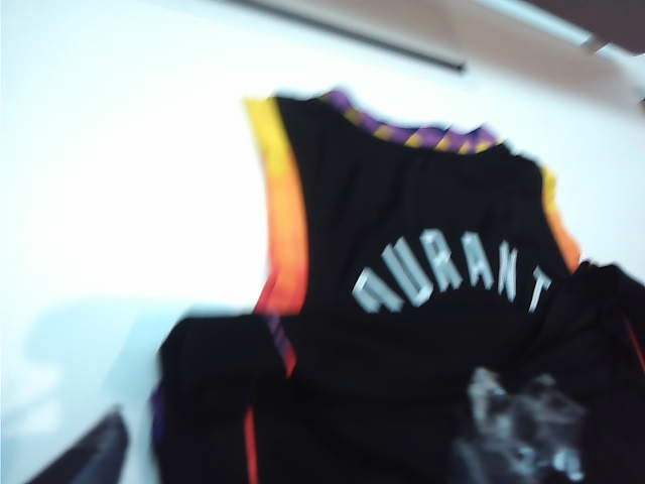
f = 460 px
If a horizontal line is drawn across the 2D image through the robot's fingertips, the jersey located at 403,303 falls above it.
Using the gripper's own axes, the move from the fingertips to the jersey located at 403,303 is 0.054 m to the right, 0.095 m down and 0.172 m forward.
